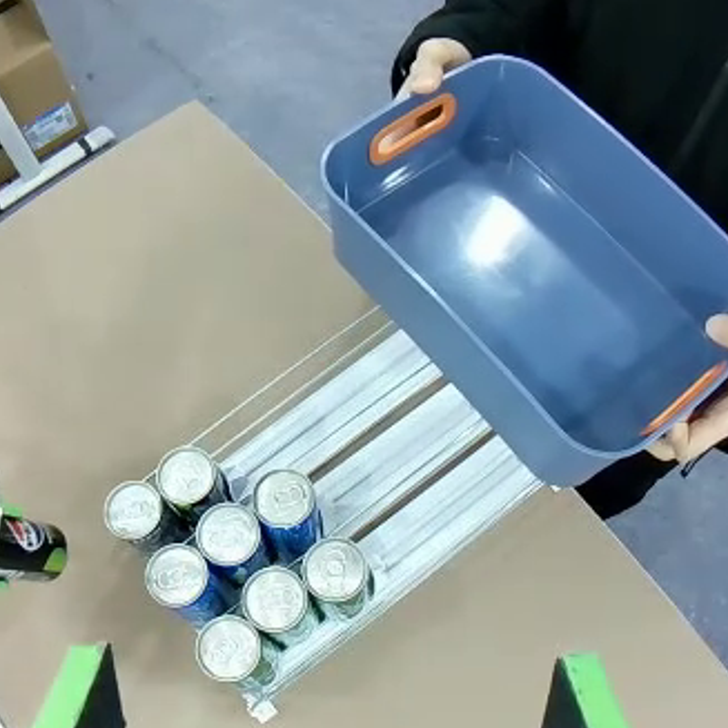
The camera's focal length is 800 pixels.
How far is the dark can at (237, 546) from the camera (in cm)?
65.1
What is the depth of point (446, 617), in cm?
73.9
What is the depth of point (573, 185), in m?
0.580
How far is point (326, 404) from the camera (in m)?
0.816
